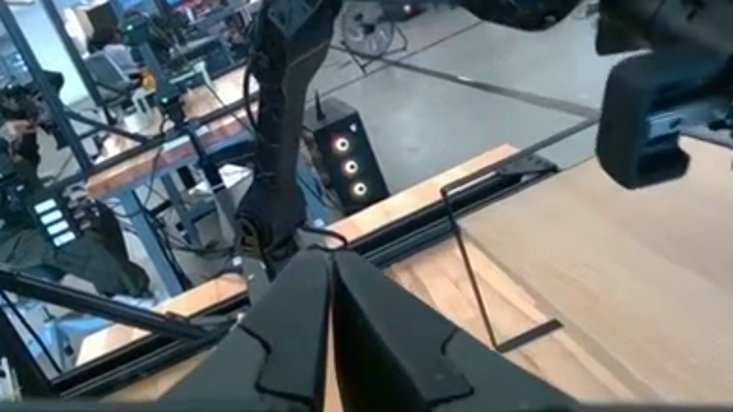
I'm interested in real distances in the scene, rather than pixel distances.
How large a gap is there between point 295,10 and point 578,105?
113.87 inches

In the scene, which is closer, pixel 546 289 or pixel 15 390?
pixel 546 289

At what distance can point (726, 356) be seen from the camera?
1.098 feet

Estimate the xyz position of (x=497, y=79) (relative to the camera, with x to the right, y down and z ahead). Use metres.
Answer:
(0.808, -0.802, 3.959)

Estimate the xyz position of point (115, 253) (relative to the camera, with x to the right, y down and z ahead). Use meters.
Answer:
(-0.965, 0.185, 2.239)

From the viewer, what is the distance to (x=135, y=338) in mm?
836

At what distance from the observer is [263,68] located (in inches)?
22.80

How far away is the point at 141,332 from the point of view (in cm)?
84.4

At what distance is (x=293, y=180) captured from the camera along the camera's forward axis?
710 millimetres

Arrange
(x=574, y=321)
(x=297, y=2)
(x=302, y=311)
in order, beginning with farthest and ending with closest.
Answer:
(x=297, y=2)
(x=574, y=321)
(x=302, y=311)

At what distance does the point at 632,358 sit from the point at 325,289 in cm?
30.8

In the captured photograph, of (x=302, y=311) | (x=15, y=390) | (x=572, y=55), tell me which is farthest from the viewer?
(x=572, y=55)

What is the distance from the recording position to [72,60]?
283.1cm

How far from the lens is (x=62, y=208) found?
6.390 feet

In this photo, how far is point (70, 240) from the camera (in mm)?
1981

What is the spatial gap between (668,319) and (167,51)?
8.102 ft

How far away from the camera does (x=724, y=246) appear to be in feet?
1.343

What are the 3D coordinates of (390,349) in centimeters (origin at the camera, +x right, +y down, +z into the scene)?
(0.3, 1.7, 7.5)

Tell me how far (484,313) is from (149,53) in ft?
6.798

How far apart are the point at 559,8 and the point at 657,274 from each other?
174mm

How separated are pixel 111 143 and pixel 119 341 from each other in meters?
1.606

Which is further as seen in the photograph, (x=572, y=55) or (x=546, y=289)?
(x=572, y=55)
